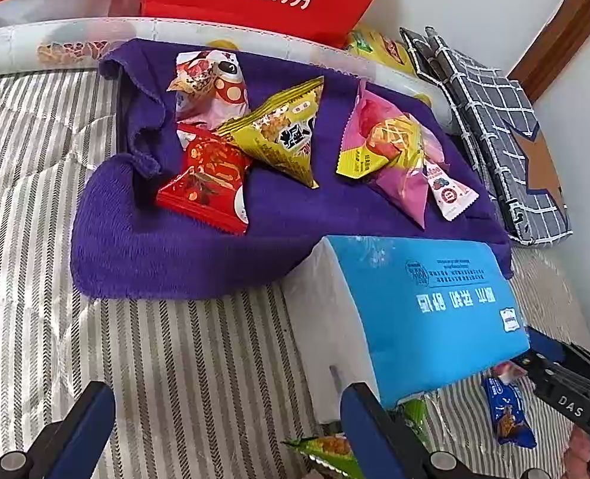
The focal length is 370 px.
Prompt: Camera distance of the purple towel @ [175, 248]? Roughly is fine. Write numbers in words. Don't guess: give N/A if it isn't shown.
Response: Sixteen centimetres

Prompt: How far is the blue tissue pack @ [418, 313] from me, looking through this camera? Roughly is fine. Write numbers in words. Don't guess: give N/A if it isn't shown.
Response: Seventeen centimetres

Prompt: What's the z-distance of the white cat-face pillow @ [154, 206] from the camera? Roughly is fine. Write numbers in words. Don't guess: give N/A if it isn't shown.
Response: N/A

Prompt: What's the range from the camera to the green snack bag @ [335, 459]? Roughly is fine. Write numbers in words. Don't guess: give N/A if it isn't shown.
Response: Fourteen centimetres

